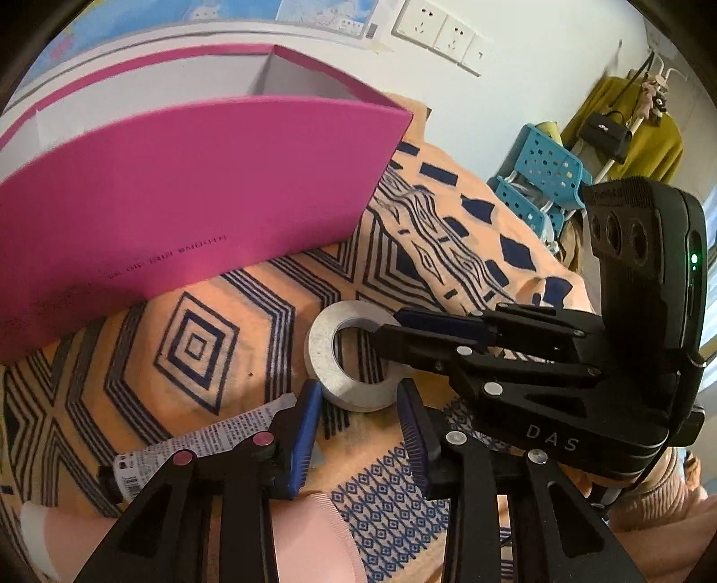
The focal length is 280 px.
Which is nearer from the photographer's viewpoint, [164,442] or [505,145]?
[164,442]

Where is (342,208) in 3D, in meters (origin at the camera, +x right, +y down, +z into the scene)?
(-0.011, -0.068, 0.165)

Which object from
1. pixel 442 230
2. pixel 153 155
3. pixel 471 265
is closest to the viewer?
pixel 153 155

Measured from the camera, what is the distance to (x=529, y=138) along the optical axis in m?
0.584

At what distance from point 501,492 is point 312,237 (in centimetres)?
17.0

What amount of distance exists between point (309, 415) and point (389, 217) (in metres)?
0.185

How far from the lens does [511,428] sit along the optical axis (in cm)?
8.1

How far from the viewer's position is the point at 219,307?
0.460 feet

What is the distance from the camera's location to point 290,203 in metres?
0.137

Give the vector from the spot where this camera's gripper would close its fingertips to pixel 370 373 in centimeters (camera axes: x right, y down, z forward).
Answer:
(0.6, -0.3, 1.8)

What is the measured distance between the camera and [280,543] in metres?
0.077

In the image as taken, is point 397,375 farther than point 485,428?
Yes

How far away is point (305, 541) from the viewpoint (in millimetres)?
82

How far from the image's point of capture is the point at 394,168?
0.305m

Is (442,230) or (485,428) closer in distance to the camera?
(485,428)

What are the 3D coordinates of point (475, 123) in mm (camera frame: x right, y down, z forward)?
(276, -459, 497)

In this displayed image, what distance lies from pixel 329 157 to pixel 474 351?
0.375 ft

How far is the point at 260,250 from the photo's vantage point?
6.14 inches

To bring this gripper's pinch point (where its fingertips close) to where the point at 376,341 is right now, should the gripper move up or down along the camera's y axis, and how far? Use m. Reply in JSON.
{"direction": "up", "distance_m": 0.022}

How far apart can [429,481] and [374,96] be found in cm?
19.4

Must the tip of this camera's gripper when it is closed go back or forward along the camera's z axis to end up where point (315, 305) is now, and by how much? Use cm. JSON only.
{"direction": "forward", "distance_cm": 3.1}

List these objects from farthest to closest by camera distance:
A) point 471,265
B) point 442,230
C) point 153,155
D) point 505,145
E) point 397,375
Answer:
point 505,145
point 442,230
point 471,265
point 397,375
point 153,155

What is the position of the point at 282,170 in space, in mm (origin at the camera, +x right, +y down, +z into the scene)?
(-36, -69, 114)

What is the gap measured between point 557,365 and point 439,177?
1.058 feet

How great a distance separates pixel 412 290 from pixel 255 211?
117 millimetres

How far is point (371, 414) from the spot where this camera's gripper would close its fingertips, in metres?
0.018

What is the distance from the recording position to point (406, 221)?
23.4 centimetres
